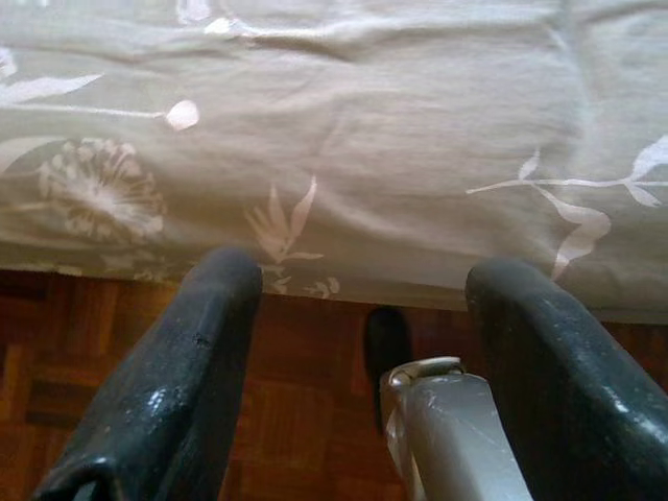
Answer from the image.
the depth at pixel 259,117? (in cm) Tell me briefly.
Relative to the camera, pixel 259,117 sits at a depth of 26 centimeters.
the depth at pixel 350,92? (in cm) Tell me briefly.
Relative to the camera, pixel 350,92 sits at a depth of 26 centimeters.
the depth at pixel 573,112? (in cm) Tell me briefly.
Relative to the camera, pixel 573,112 sits at a depth of 25 centimeters.
